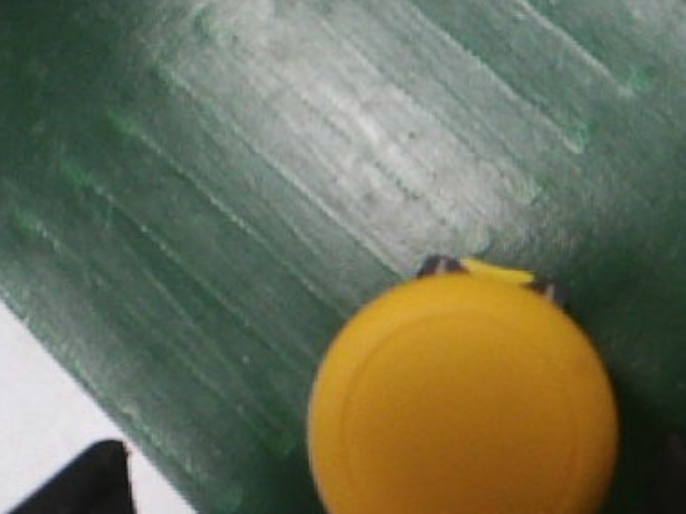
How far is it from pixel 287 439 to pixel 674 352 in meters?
0.081

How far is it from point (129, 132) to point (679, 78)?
4.59 inches

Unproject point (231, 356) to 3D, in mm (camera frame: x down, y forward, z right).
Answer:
(21, 192, -24)

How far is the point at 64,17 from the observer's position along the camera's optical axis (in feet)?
0.659

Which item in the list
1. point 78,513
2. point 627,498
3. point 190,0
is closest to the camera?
point 78,513

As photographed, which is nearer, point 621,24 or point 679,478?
point 679,478

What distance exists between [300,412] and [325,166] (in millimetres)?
52

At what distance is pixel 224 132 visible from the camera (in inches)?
7.62

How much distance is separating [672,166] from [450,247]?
0.156 ft

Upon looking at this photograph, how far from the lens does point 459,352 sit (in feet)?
0.370

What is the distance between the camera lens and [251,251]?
192 millimetres

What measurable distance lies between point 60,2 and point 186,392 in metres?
0.090

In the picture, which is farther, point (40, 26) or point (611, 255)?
point (40, 26)

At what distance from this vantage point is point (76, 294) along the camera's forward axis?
7.81 inches

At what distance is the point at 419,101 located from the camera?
18.6 cm

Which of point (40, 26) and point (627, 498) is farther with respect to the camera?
point (40, 26)

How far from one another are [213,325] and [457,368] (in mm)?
91

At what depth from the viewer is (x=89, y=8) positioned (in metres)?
0.200

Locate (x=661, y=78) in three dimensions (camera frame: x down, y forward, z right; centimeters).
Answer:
(-3.6, 17.7, 6.4)

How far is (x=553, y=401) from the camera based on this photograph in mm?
111

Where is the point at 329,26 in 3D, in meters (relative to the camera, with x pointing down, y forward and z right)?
(-0.049, 0.190, -0.003)

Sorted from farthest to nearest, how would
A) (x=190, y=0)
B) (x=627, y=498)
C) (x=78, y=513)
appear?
(x=190, y=0)
(x=627, y=498)
(x=78, y=513)

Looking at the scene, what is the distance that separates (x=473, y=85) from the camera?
184mm
